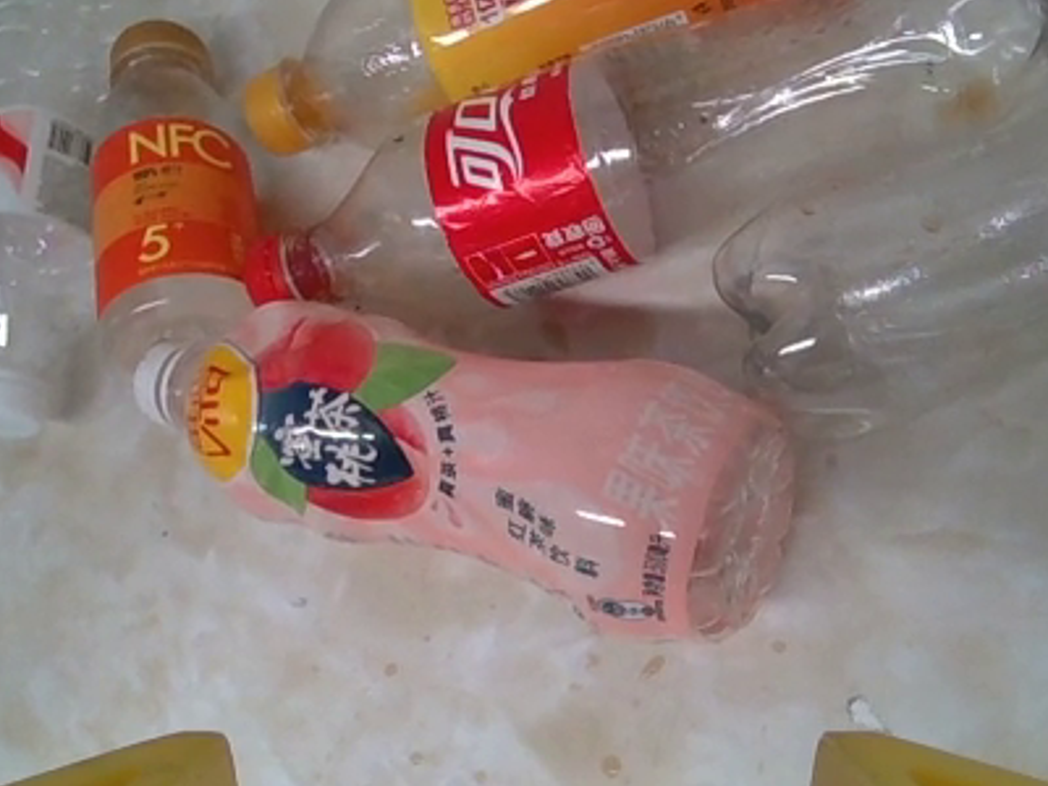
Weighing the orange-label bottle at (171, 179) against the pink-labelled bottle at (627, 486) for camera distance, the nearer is the pink-labelled bottle.
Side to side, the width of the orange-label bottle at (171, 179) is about 5.4 cm.
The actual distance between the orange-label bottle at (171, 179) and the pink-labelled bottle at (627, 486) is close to 21.1 cm.
